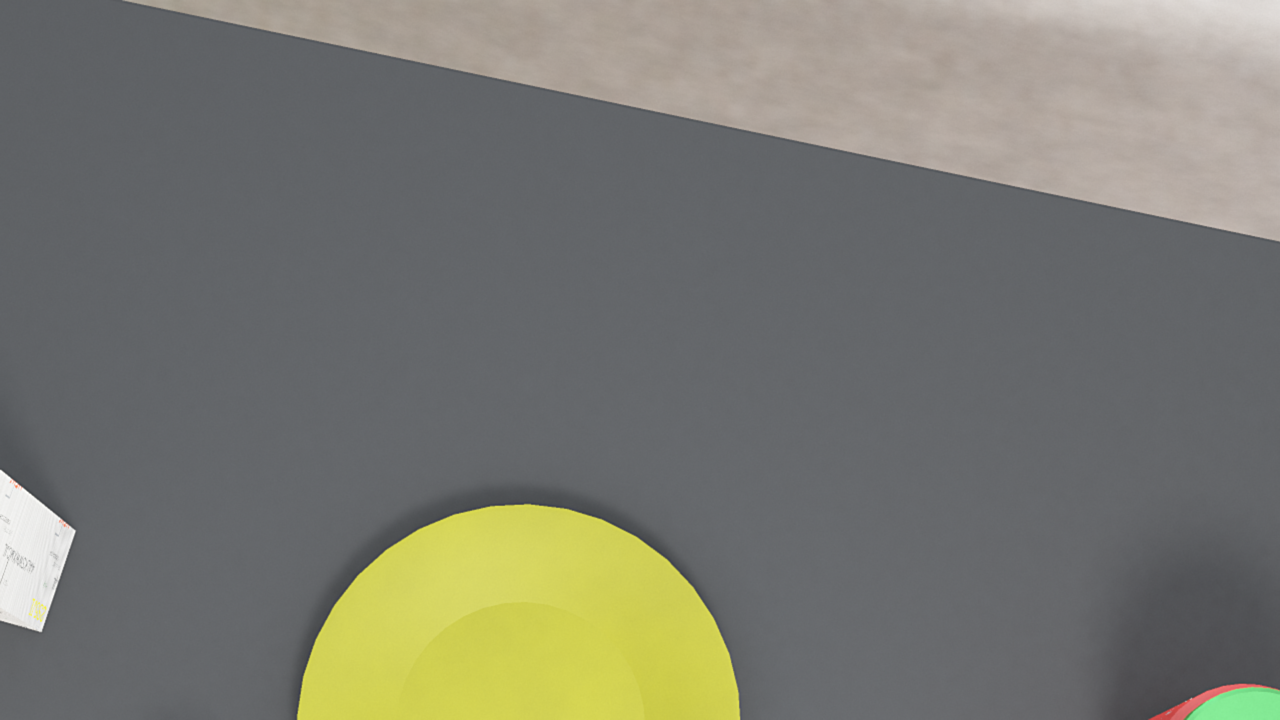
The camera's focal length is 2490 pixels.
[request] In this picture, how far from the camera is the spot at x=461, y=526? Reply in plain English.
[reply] Relative to the camera, the spot at x=461, y=526 sits at a depth of 1.16 metres.
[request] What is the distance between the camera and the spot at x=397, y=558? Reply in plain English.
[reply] The distance from the camera to the spot at x=397, y=558 is 1.15 metres.
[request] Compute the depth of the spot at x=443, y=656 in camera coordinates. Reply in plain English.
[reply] The camera is separated from the spot at x=443, y=656 by 1.16 metres.
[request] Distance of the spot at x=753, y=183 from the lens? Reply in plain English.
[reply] The spot at x=753, y=183 sits 1.22 metres from the camera.
